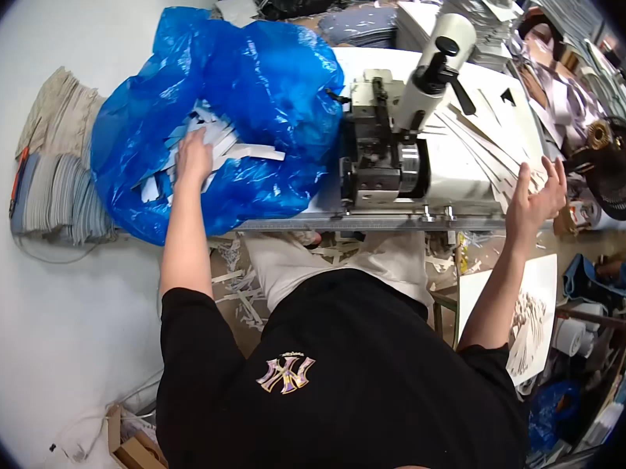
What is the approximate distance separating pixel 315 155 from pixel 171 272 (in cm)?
35.1

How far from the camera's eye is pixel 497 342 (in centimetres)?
28.6

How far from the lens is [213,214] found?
1.700ft

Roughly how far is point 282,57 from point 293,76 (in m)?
0.053

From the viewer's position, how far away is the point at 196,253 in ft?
1.190

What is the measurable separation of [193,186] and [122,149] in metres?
0.176

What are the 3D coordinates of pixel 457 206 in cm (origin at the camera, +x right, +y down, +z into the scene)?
(31.8, -5.9, 45.5)

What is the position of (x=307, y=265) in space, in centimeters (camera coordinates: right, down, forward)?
(-1.5, 8.9, 68.0)

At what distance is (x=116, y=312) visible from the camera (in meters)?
0.537

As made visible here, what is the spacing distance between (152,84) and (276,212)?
1.273ft

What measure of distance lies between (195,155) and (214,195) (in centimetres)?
10.8

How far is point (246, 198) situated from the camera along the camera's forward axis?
501 mm

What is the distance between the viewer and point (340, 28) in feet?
3.252

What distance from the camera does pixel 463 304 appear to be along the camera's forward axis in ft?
2.140

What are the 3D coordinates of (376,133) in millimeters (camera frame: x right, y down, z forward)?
(107, -167, 367)

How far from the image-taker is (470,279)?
659 mm

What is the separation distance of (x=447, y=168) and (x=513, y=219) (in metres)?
0.148

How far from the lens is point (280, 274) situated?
62.1cm
